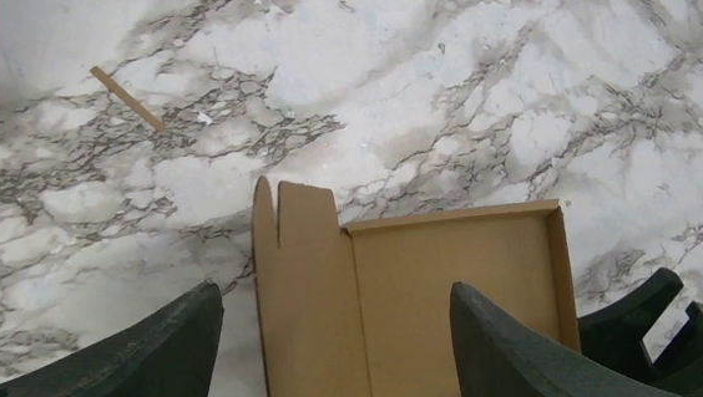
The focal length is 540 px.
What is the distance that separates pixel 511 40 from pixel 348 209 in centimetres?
20.1

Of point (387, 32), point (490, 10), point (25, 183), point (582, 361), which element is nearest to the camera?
point (582, 361)

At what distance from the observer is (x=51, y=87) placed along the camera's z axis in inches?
11.74

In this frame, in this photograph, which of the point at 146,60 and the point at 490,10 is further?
the point at 490,10

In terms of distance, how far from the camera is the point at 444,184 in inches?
15.64

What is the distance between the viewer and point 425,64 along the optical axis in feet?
1.312

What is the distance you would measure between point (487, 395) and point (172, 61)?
286 mm

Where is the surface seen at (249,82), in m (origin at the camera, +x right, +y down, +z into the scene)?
(-0.064, -0.073, 0.344)

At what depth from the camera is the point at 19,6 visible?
29.6 centimetres

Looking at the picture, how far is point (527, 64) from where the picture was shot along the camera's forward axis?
442mm

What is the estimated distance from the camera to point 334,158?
36.3 centimetres

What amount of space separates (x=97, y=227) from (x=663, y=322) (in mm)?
475

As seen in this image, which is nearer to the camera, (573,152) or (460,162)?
(460,162)

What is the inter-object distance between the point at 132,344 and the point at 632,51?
1.716 feet

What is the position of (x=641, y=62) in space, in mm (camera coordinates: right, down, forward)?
(269, -126, 499)

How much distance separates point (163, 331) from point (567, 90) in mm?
432

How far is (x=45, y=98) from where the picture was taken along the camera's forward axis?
0.297 m

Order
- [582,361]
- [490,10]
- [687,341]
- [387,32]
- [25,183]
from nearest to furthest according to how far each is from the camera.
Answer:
[582,361] → [25,183] → [687,341] → [387,32] → [490,10]

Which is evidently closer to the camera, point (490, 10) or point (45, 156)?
point (45, 156)

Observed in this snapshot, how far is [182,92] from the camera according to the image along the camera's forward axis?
0.327m

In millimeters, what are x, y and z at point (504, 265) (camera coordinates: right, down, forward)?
(99, 44, 347)

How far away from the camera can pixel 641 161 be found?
48.8 cm

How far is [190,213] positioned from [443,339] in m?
0.181
